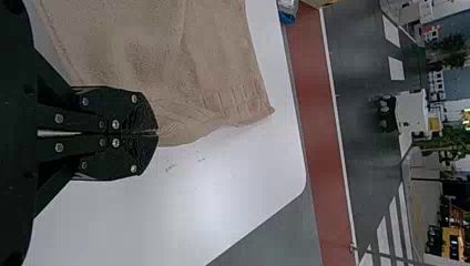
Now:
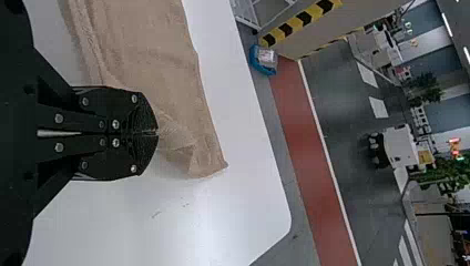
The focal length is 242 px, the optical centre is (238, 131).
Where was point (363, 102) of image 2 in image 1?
[381, 62]
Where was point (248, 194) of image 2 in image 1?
[266, 152]
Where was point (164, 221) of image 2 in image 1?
[179, 176]
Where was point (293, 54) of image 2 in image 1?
[315, 1]
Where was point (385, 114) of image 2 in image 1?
[401, 77]
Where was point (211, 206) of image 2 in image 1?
[227, 163]
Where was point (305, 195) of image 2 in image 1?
[309, 152]
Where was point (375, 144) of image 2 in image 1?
[385, 107]
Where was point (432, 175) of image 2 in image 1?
[437, 143]
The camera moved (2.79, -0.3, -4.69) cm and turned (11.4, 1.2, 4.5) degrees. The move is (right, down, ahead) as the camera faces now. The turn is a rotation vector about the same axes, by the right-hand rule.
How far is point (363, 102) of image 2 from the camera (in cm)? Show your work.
Match in image 1: (381, 62)
Lens distortion: small
Without the rotation = (381, 62) rotated by (-11.4, -1.2, -4.5) degrees = (365, 102)
Disparity in x = 365 - 363 = 2 px, too small to triangulate
Estimated depth ~ 523.1 cm
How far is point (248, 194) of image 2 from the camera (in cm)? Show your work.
Match in image 1: (266, 152)
Lens distortion: small
Without the rotation = (266, 152) rotated by (-11.4, -1.2, -4.5) degrees = (265, 200)
Disparity in x = 265 - 248 = 17 px
Pixels from centre = 265 - 238 = 27 px
Depth = (focal length * move right - pixels from centre * move ahead) / disparity = (242 * 2.79 - 27 * (-4.69)) / 17 = (675.18 - (-126.63)) / 17 = 801.81 / 17 = 47.2 cm
